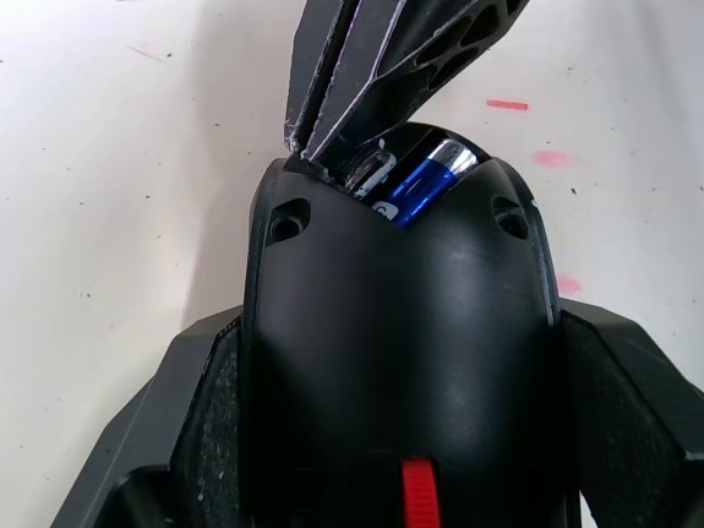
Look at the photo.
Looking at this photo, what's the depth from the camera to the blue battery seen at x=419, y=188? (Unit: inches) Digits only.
3.5
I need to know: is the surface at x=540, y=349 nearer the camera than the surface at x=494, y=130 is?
Yes.
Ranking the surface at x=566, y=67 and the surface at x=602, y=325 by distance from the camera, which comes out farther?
surface at x=566, y=67
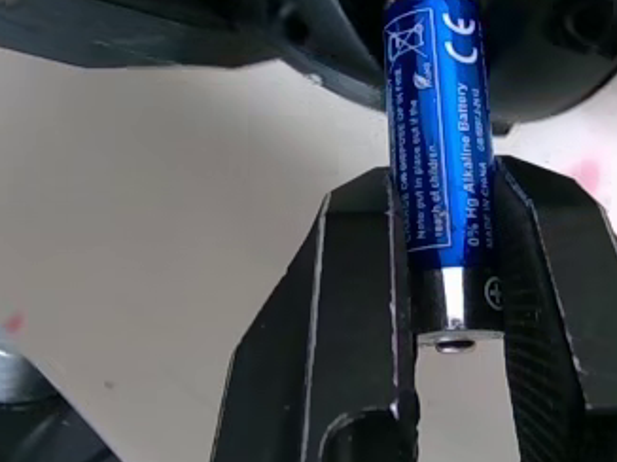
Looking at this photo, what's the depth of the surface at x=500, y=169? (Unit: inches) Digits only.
3.6
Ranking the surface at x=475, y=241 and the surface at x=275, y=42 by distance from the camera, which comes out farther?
surface at x=275, y=42
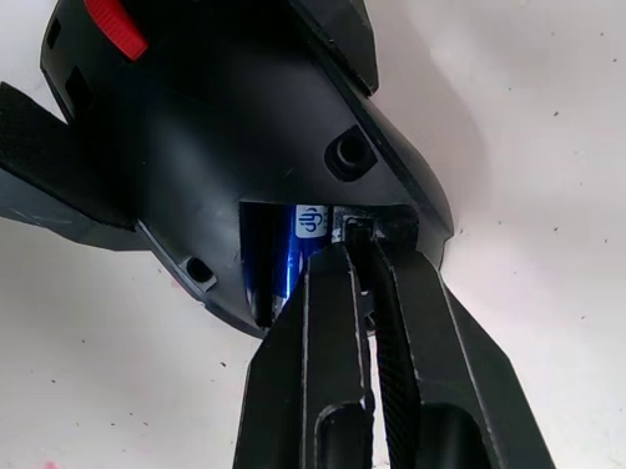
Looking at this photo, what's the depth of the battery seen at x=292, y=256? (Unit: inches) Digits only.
4.1
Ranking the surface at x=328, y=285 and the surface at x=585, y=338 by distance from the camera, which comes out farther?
surface at x=585, y=338
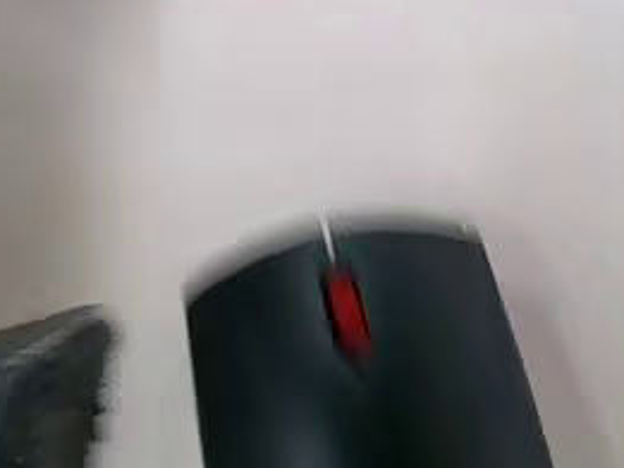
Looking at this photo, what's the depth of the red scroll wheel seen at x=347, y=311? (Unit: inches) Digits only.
6.3
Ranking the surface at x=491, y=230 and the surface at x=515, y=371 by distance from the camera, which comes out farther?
surface at x=491, y=230
